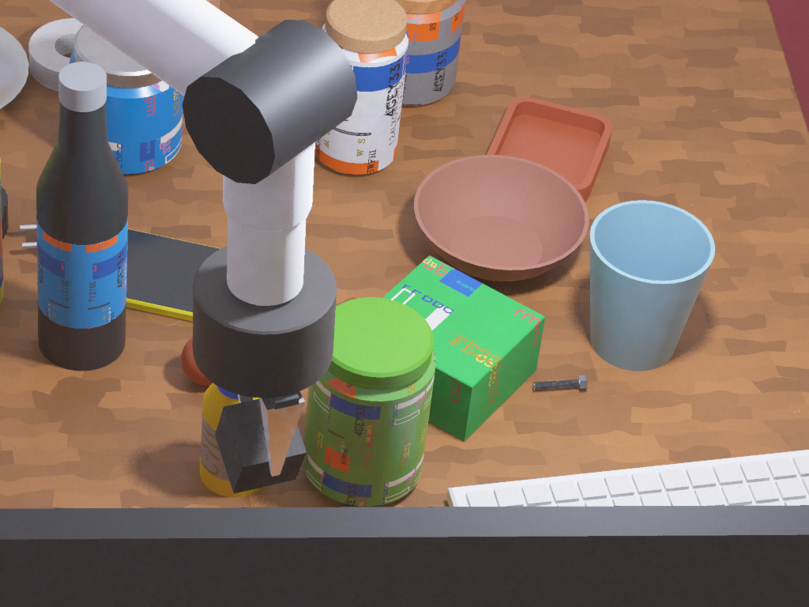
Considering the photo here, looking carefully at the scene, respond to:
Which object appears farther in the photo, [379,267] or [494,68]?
[494,68]

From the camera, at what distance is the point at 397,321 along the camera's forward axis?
65.19 inches

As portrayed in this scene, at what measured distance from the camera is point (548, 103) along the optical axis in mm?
2010

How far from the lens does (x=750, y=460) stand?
1745 millimetres

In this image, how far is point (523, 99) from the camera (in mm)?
2010

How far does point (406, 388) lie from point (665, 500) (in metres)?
0.20

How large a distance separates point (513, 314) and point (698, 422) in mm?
149

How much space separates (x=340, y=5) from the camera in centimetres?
188.6

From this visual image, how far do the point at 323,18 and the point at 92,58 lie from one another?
10.95 inches

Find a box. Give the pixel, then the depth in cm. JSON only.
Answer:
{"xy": [471, 343], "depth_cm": 174.9}

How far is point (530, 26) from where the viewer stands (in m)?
2.11

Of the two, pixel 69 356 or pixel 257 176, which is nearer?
pixel 257 176

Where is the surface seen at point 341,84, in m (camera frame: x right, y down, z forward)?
(-0.033, -0.115, 1.370)

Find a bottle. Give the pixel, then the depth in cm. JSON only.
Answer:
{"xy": [82, 231], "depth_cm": 168.7}

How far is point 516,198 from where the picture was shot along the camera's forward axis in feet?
6.32

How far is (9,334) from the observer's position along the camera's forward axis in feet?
5.88

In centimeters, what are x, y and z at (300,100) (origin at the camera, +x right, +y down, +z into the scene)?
(-5.4, -10.5, 134.9)

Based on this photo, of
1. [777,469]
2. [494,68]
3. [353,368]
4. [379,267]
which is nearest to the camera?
[353,368]

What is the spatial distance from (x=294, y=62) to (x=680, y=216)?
0.52m
